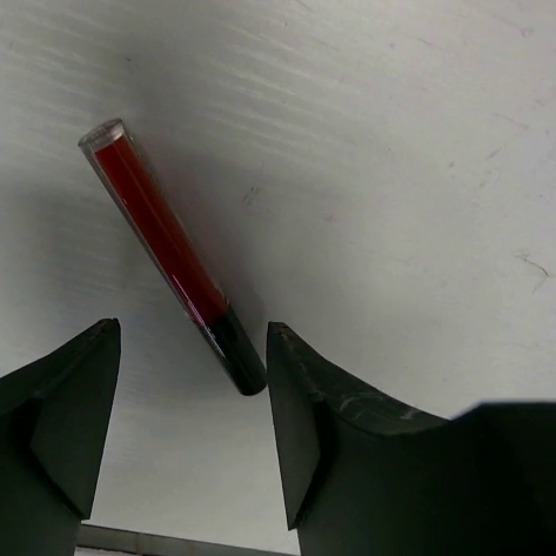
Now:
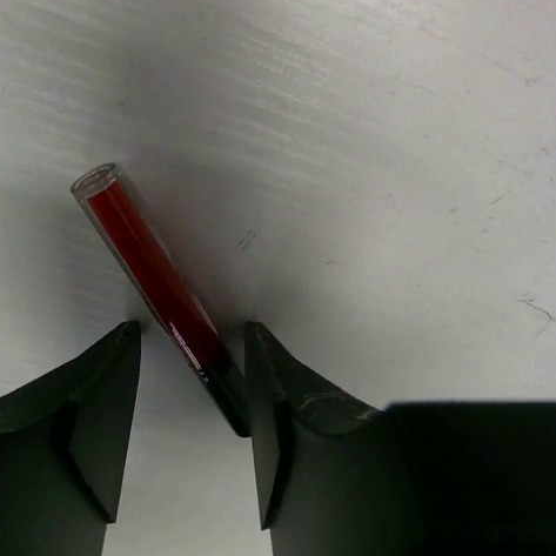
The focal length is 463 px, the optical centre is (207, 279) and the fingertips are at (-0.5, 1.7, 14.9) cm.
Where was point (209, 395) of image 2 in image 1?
[214, 354]
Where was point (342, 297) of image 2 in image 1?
[343, 255]
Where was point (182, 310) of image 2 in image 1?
[186, 266]
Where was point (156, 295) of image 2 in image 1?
[161, 250]
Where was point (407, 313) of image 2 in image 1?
[406, 270]
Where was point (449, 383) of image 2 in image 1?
[449, 344]
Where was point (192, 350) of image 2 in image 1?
[195, 306]
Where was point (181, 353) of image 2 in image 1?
[184, 308]
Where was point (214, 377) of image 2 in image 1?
[220, 335]
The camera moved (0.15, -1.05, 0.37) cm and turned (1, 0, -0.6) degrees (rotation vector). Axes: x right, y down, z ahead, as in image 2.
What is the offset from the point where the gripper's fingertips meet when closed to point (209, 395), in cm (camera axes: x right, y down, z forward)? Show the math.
Same point in image 1: (214, 354)
Lens distortion: small
Corrected for the turn = (214, 354) rotated by (-1, 0, 0.6) degrees = (213, 362)
Disparity in y = 362 − 395 = -33 px
Pixels from centre = 362 − 279 = 83 px
Depth = (focal length × move down − pixels from centre × move ahead) ÷ disparity = (463 × (-1.05) − 83 × 0.37) ÷ (-33) = (-486.15 − 30.71) ÷ (-33) = -516.86 ÷ (-33) = 15.7 cm
Right of the camera = (x − centre x) × depth ÷ focal length = (209 − 207) × 15.7 ÷ 463 = 0.1 cm
Down from the camera = (y − centre y) × depth ÷ focal length = (395 − 279) × 15.7 ÷ 463 = 3.9 cm
Offset = (right, down, depth) − fingertips = (0.1, 3.9, 15.7) − (-0.5, 1.7, 14.9) = (0.6, 2.2, 0.8) cm
Would the fingertips close on that exact spot? no
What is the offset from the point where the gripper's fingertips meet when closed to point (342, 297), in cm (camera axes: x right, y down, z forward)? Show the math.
Same point in image 1: (343, 255)
Lens distortion: small
Corrected for the turn = (343, 255) rotated by (-1, 0, 0.6) degrees = (343, 265)
Disparity in y = 265 − 297 = -32 px
Pixels from centre = 265 − 279 = -14 px
Depth = (focal length × move down − pixels from centre × move ahead) ÷ disparity = (463 × (-1.05) − (-14) × 0.37) ÷ (-32) = (-486.15 − (-5.18)) ÷ (-32) = -480.97 ÷ (-32) = 15.0 cm
Right of the camera = (x − centre x) × depth ÷ focal length = (342 − 207) × 15.0 ÷ 463 = 4.4 cm
Down from the camera = (y − centre y) × depth ÷ focal length = (297 − 279) × 15.0 ÷ 463 = 0.6 cm
Offset = (right, down, depth) − fingertips = (4.4, 0.6, 15.0) − (-0.5, 1.7, 14.9) = (4.9, -1.1, 0.1) cm
Would the fingertips close on that exact spot? maybe
